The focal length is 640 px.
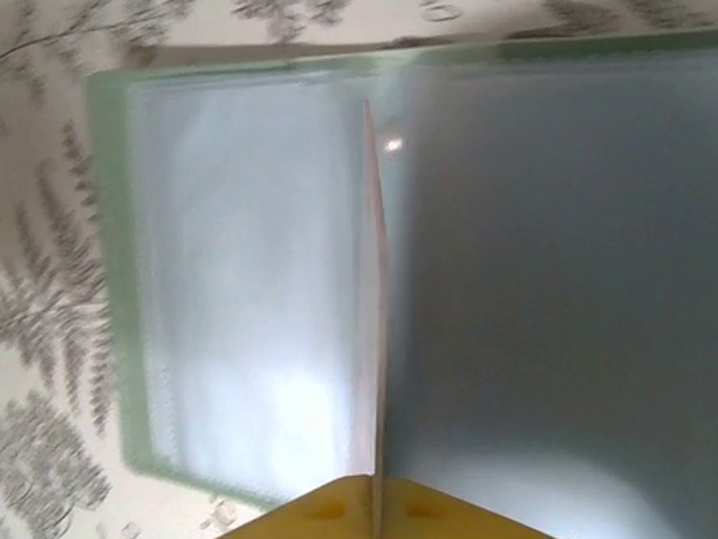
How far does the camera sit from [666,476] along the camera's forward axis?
0.337 feet

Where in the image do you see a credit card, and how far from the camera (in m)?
[373,300], 0.128 m

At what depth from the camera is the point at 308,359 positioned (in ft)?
0.46

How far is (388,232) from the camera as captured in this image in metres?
0.12

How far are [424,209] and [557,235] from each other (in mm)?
25

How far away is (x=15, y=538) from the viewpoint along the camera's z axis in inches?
9.26

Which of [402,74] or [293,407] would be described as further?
[293,407]

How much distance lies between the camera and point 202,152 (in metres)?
0.15

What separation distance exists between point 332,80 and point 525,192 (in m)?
0.05

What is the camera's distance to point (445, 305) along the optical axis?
120mm

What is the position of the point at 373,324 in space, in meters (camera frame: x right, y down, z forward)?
(0.003, 0.011, 0.129)

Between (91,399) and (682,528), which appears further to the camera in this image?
(91,399)

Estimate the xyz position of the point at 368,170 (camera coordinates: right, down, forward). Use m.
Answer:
(0.002, -0.019, 0.123)

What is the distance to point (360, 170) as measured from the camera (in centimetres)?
12.4

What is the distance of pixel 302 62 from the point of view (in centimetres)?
13.2

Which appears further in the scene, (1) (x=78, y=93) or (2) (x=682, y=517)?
(1) (x=78, y=93)

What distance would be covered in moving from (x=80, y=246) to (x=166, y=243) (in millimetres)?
39

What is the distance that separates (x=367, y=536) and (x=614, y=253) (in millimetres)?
59

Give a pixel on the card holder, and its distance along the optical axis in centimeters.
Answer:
(232, 284), 15.0 centimeters
